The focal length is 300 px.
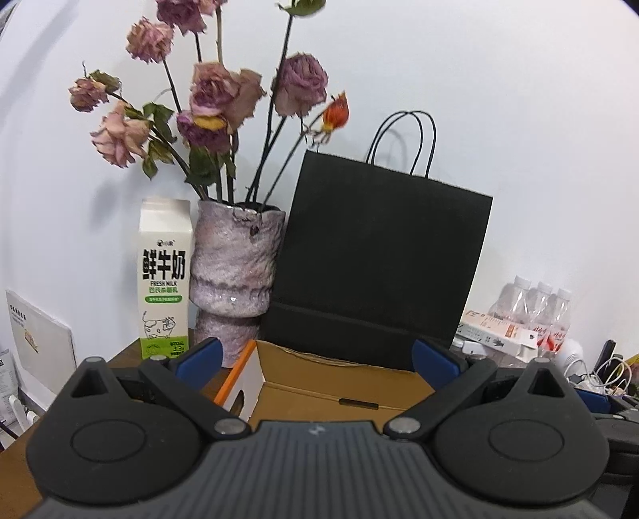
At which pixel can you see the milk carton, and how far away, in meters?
(163,279), 0.353 meters

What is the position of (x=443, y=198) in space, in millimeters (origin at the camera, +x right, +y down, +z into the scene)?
(157, -85, 344)

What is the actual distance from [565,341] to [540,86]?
1.718ft

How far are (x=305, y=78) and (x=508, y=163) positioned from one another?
389 millimetres

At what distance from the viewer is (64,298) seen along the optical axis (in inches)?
22.27

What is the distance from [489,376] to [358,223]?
301 mm

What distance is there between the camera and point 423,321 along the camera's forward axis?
37.5 cm

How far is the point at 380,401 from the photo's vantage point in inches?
15.64

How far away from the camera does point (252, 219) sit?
358mm

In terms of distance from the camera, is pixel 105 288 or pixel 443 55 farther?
pixel 105 288

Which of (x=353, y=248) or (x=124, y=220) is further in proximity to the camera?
(x=124, y=220)

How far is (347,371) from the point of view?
389mm

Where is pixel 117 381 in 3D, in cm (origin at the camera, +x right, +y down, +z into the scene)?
(-6.0, 3.5, 7.0)

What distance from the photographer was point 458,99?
413mm

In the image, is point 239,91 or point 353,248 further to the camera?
point 353,248

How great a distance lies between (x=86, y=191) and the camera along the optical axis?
0.502m

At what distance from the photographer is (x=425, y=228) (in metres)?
0.355

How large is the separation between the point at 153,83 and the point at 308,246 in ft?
1.538

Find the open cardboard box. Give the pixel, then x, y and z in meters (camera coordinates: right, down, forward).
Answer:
(339, 383), at (0.031, 0.165, 0.395)
